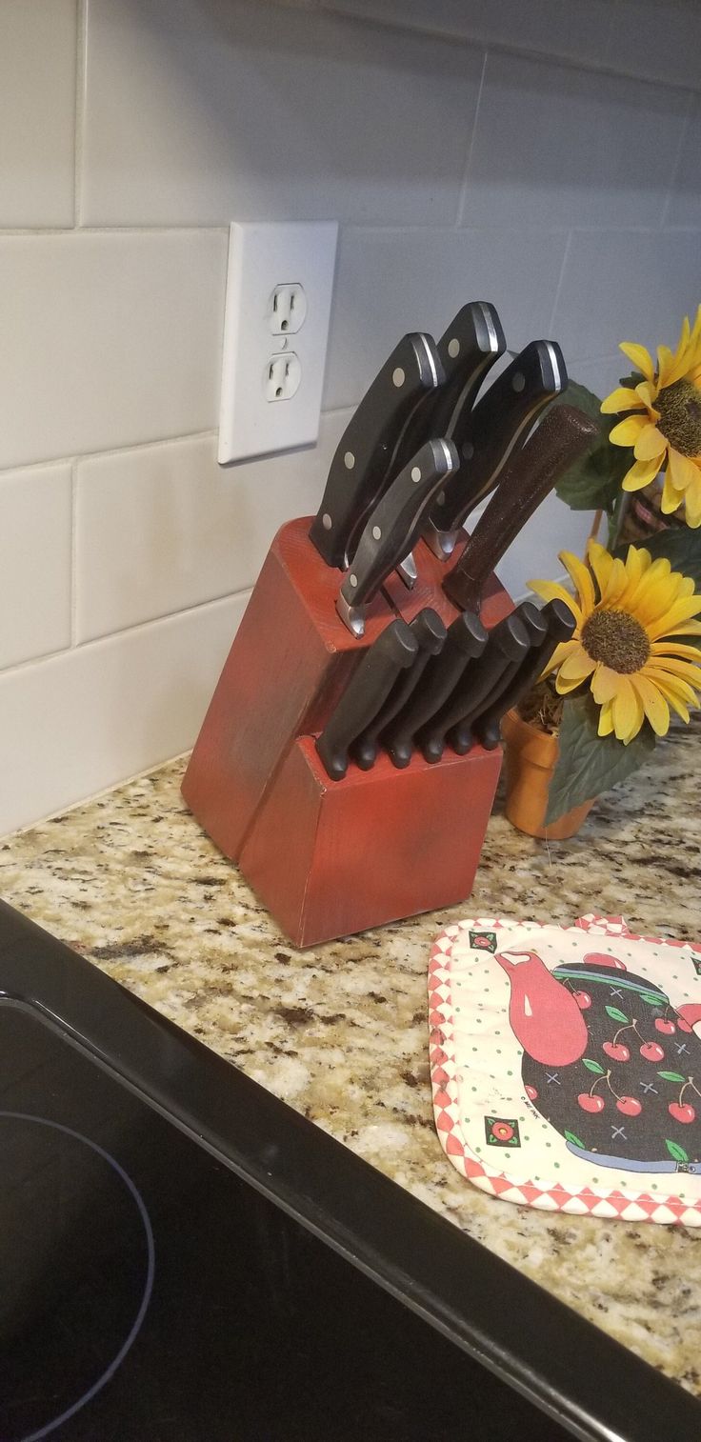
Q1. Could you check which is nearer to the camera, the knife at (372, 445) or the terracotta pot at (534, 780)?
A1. knife

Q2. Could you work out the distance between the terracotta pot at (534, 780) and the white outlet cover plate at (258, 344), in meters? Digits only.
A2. 0.275

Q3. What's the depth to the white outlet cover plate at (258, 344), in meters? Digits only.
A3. 0.855

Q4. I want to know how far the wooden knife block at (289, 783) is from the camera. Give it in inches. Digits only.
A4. 31.4

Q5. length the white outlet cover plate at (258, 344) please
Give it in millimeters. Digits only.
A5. 117

